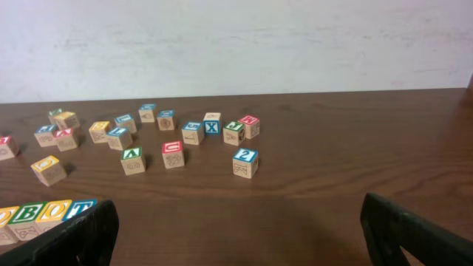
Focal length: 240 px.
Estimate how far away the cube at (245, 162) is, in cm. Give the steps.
Real span ≈ 4.2 cm
Edges: (245, 148), (245, 177)
Apparent span = 177 - 148 = 29 px
Depth = focal length × real span / apparent span = 240 × 4.2 / 29 = 34.8 cm
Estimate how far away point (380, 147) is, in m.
0.41
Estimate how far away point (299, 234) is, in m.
0.27
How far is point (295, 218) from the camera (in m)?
0.29
